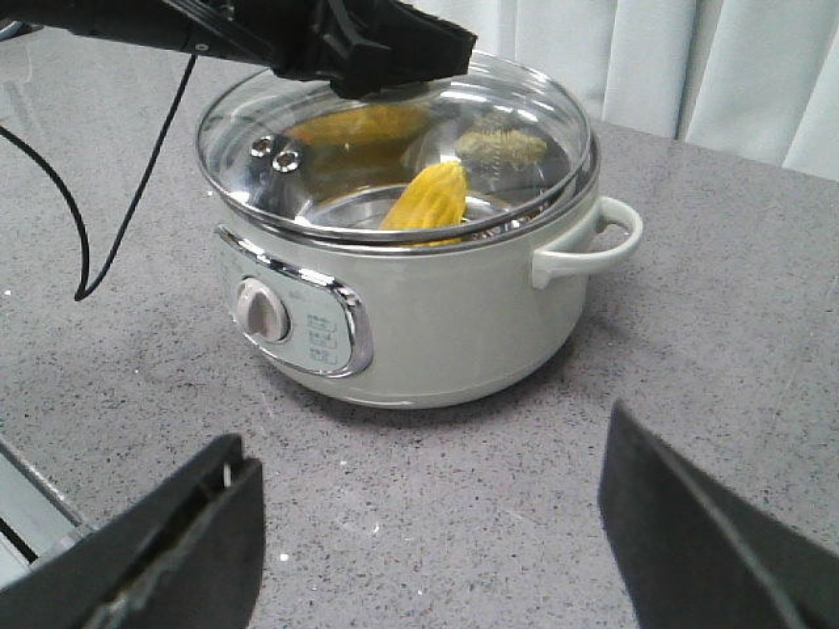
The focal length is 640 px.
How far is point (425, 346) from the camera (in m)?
0.35
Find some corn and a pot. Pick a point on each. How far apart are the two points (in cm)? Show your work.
Corn: pixel (374, 123), depth ≈ 47.1 cm
Pot: pixel (412, 317), depth ≈ 33.9 cm
Offset in the image plane ≈ 14.0 cm
Depth offset = 47.1 - 33.9 = 13.2 cm
Straight-line distance = √(offset in the image plane² + depth offset²) = √(14.0² + 13.2²) = 19.2 cm
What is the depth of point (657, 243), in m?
0.55
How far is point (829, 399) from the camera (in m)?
0.42
